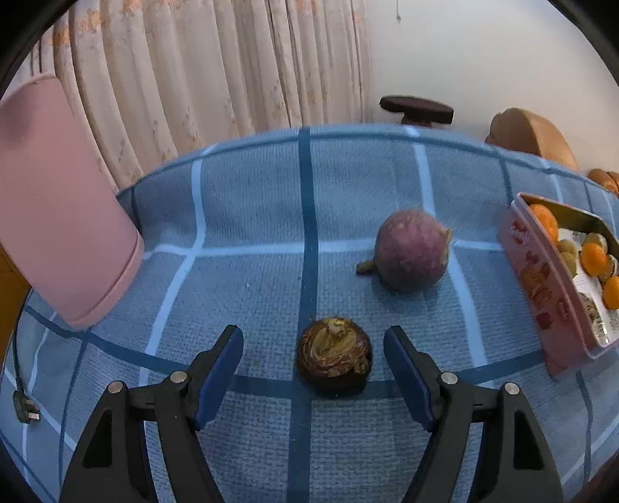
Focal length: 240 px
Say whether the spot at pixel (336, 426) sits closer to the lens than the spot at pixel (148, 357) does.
yep
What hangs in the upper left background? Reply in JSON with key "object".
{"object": "curtain"}
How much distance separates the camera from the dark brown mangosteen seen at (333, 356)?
Depth: 4.1 inches.
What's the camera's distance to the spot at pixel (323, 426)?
Its depth is about 3.9 inches.
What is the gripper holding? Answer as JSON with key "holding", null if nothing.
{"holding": null}
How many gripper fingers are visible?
There are two gripper fingers visible.
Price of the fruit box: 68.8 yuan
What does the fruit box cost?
The fruit box costs 68.8 yuan.
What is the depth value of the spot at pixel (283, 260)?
The depth is 6.9 inches.
